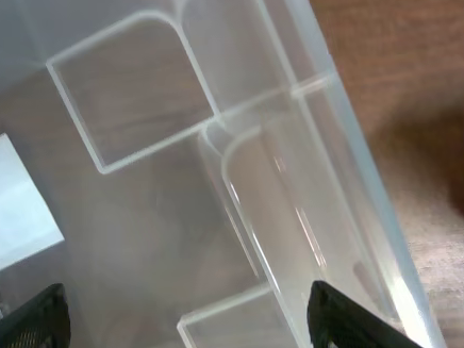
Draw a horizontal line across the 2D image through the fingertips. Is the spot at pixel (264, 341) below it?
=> Yes
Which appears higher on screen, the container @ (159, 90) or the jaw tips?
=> The container @ (159, 90)
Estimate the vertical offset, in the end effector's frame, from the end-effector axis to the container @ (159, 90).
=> 3.0 cm up
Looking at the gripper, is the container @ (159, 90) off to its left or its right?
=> Left
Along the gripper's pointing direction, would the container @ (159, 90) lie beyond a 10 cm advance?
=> Yes
